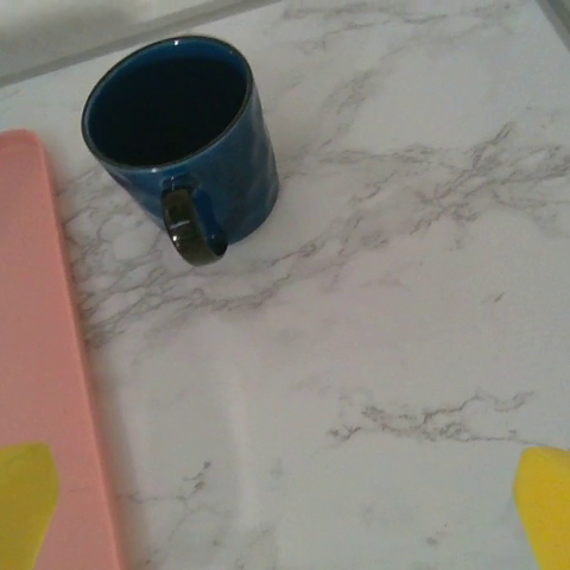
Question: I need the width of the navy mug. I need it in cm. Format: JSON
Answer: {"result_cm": 8.0}

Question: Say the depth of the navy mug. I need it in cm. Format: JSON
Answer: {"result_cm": 28.3}

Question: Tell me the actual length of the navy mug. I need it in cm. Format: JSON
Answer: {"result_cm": 11.3}

